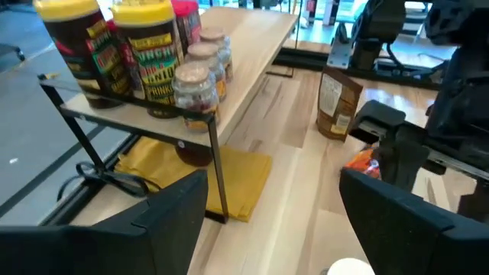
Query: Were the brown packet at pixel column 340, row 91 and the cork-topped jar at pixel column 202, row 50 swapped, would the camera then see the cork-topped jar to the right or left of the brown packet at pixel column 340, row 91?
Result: Right
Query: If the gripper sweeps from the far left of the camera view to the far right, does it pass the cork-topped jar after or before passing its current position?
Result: Before
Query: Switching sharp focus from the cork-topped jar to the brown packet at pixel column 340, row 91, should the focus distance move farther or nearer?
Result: Farther
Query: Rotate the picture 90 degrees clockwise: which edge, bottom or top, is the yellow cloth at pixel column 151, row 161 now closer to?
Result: Top
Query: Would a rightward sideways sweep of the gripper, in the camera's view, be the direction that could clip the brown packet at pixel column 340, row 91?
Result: Yes
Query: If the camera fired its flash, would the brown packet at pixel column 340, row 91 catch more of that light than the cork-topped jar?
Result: No
